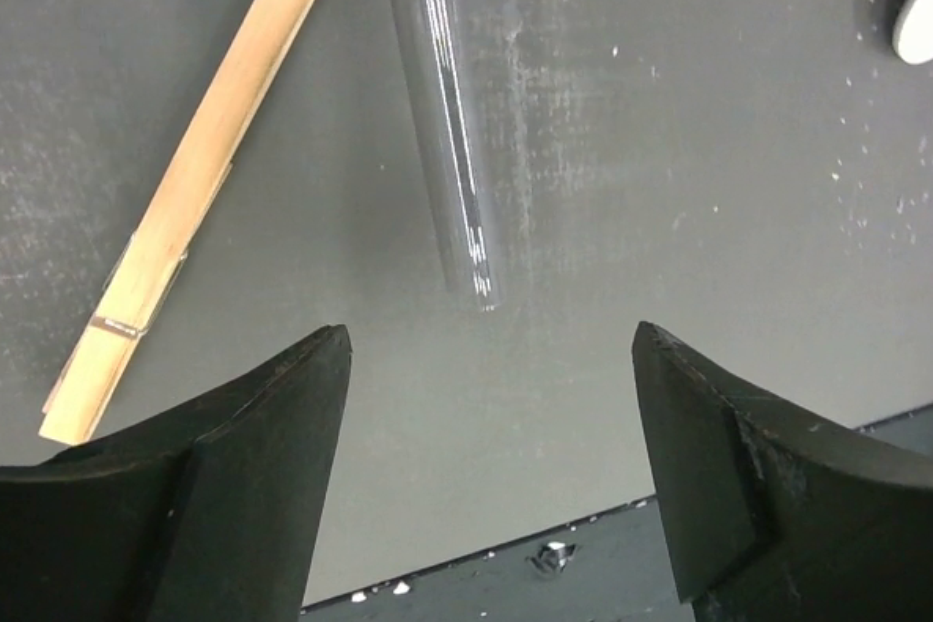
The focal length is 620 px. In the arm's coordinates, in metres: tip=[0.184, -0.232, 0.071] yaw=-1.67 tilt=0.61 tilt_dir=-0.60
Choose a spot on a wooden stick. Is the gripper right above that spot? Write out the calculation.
Wooden stick: pixel (195, 174)
Spot straight below the gripper: (432, 261)
Offset right in the image ≈ -0.065 m
Offset up in the image ≈ 0.038 m
Image right, in the arm's axes = (cos(yaw), sin(yaw)) = (cos(-1.67), sin(-1.67)) = (-0.099, -0.995)
Image up, in the arm's axes = (-sin(yaw), cos(yaw)) = (0.995, -0.099)
Move = offset right * image right + offset up * image up = -0.065 * (-0.099, -0.995) + 0.038 * (0.995, -0.099) = (0.044, 0.061) m
Goal = tip + move = (0.184, -0.232) + (0.044, 0.061) = (0.228, -0.171) m
Distance to move = sqrt(0.044^2 + 0.061^2) = 0.075 m
Lined up (within 0.02 m)? 0.075 >= 0.02, so no
